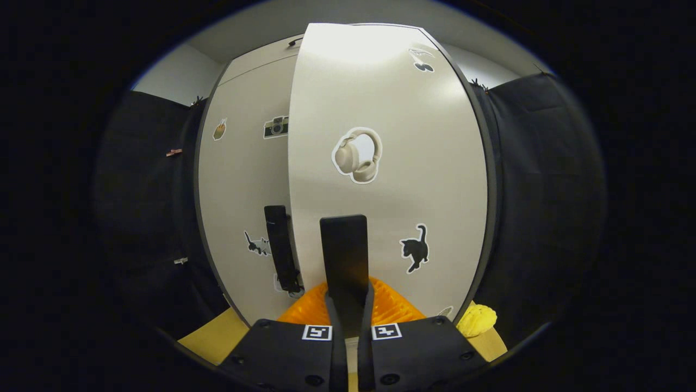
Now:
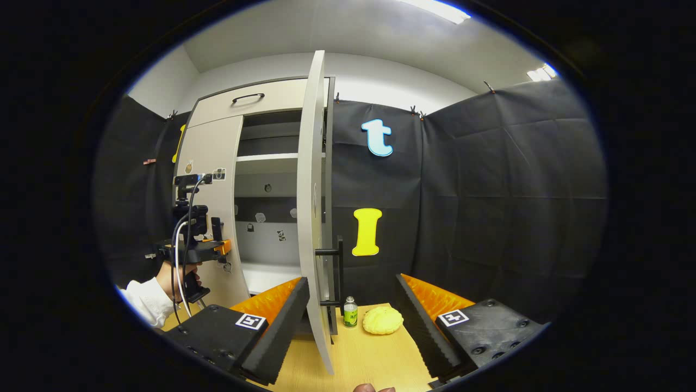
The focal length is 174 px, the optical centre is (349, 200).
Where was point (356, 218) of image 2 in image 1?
hidden
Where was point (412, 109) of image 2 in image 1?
[474, 81]
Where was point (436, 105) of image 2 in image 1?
[492, 78]
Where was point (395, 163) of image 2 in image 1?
hidden
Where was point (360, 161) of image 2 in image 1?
hidden
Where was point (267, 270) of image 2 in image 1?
hidden
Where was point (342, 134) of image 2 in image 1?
hidden
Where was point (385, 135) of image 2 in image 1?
hidden
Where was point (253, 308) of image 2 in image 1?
on the gripper
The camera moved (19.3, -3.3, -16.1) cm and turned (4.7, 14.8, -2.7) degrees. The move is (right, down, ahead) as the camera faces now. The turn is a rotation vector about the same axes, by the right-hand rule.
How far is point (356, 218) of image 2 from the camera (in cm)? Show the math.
In image 1: hidden, so can't triangulate
Estimated depth ≈ 93.4 cm
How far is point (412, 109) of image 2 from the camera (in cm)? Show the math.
In image 1: (474, 81)
Lens distortion: too large to triangulate
Estimated depth ≈ 102.6 cm
